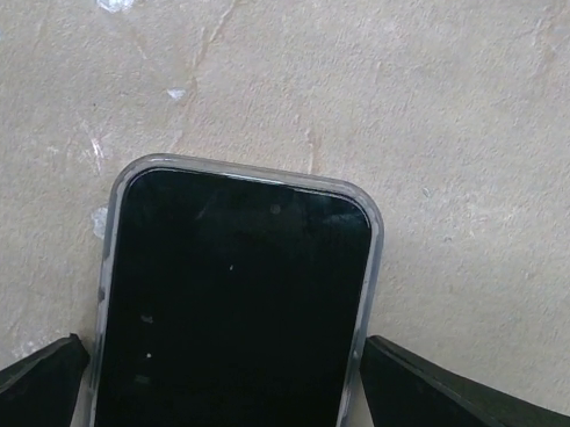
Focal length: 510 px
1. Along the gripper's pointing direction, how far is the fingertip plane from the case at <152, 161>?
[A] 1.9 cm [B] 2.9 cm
B
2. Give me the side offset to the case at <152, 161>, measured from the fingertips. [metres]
left: 0.019 m
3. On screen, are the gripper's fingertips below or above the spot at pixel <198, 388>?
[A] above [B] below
A
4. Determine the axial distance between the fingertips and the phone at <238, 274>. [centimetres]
0.6 cm
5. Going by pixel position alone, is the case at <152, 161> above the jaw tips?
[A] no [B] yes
B
